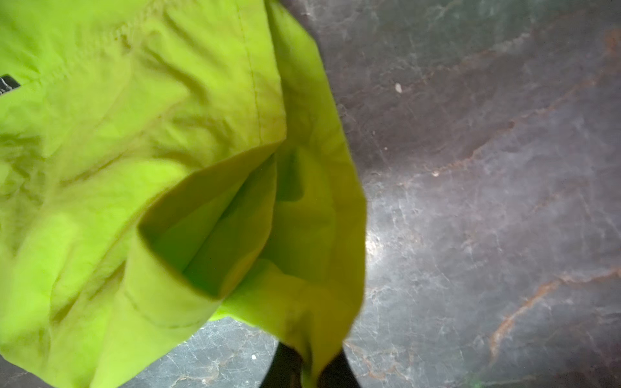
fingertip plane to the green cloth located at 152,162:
9 centimeters
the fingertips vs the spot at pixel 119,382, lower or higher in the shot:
Higher
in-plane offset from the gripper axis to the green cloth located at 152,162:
Left by 11 centimeters and up by 3 centimeters
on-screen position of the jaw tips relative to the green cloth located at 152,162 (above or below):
Below
